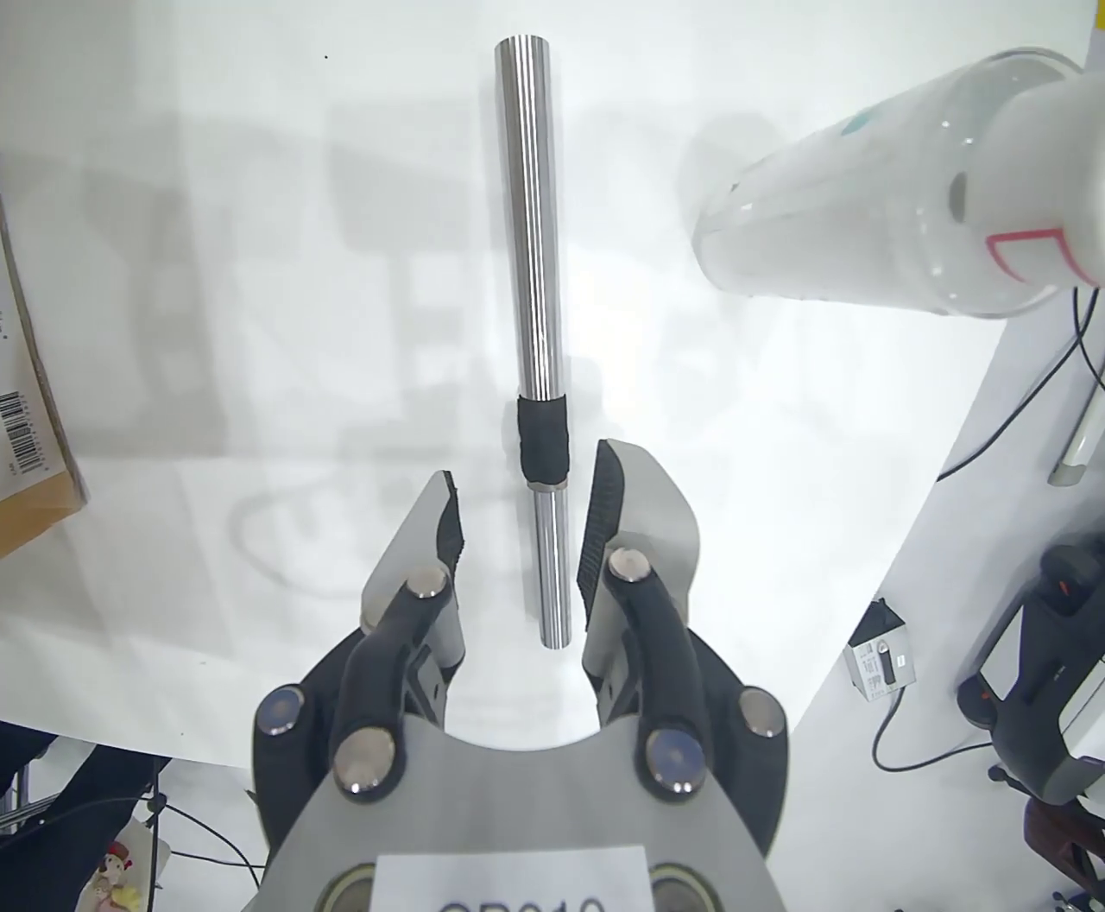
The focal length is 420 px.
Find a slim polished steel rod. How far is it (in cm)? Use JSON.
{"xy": [531, 215], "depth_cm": 13.4}
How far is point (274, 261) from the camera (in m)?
0.145
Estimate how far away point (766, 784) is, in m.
0.064
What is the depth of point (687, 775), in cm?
6.2
